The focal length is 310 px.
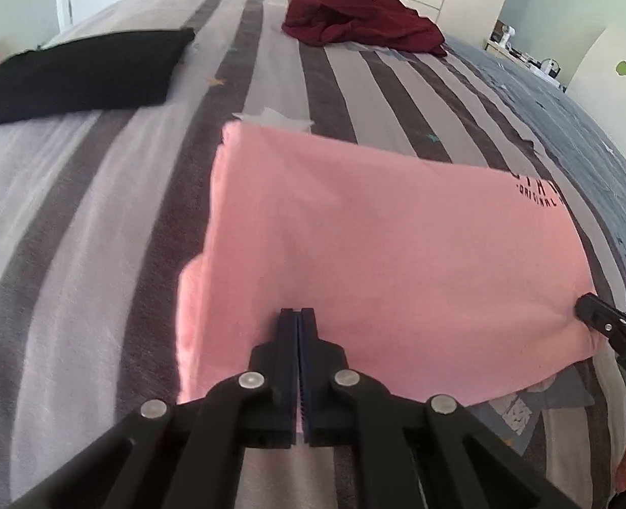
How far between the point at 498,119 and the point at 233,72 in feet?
1.30

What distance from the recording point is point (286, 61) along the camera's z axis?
344 millimetres

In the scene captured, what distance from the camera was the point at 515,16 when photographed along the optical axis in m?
1.25

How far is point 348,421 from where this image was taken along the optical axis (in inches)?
2.69

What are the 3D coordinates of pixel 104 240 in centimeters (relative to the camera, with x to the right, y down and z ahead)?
(-12.2, -0.7, 15.4)

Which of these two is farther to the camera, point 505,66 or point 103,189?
point 505,66

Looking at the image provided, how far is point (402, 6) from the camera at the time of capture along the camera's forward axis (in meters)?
0.58

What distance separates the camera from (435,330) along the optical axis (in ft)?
0.49

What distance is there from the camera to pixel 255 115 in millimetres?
248

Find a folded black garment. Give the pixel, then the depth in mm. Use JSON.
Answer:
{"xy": [73, 77], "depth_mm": 206}

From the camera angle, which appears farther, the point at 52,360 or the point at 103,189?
the point at 103,189

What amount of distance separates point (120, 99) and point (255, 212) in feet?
0.70

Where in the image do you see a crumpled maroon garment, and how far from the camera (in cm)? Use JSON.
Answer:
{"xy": [361, 22], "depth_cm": 46.4}

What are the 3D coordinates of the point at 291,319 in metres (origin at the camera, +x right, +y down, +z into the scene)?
(-0.008, 0.023, 0.111)

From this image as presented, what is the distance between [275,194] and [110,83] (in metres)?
0.23

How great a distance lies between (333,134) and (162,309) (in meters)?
0.20

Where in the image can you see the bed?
(22, 257)

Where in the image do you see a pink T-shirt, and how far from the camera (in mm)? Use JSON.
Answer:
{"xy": [382, 252], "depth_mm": 160}

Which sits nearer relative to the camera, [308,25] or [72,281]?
[72,281]

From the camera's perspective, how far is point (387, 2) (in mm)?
543

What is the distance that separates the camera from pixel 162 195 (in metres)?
0.18
